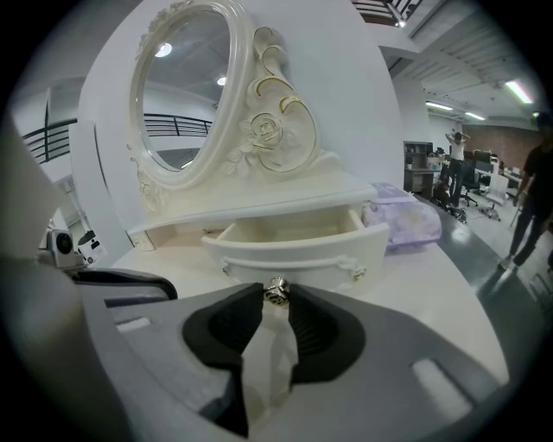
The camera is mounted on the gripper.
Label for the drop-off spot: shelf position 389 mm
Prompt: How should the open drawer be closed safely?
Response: Push its front straight in, gently and evenly, keeping fingers clear of the edges.

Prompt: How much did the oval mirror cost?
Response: Can't tell from the photo.

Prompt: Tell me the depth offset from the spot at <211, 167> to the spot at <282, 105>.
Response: Approximately -82 millimeters.

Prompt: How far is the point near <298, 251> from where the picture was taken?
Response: Approximately 101 millimeters.

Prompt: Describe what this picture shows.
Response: A gripper is at the knob of an open drawer on a cream vanity with an ornate oval mirror, with a purple-and-white package beside it and people in an office-like space behind.

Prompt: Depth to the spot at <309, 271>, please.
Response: Approximately 104 millimeters.

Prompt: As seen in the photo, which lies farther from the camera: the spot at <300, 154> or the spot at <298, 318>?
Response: The spot at <300, 154>.

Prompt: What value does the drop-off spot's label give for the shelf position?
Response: The label gives a shelf position of 389 mm.

